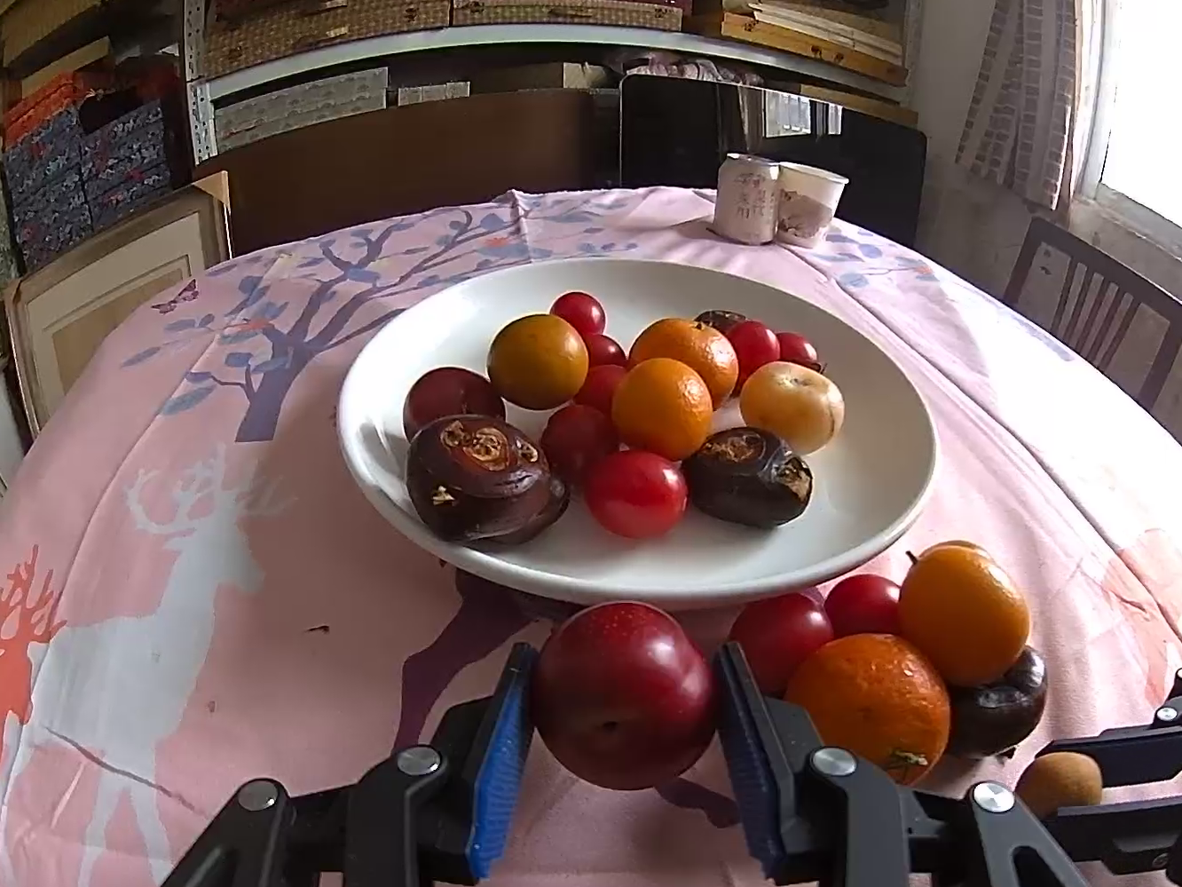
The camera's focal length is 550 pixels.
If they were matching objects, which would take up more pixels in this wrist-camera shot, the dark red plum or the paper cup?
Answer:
the dark red plum
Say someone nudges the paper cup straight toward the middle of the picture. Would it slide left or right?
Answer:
left
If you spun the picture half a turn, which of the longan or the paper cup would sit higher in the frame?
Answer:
the longan
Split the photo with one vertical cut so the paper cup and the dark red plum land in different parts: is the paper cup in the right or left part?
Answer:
right
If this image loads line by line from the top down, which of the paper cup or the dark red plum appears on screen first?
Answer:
the paper cup
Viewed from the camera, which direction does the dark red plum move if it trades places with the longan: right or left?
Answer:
right
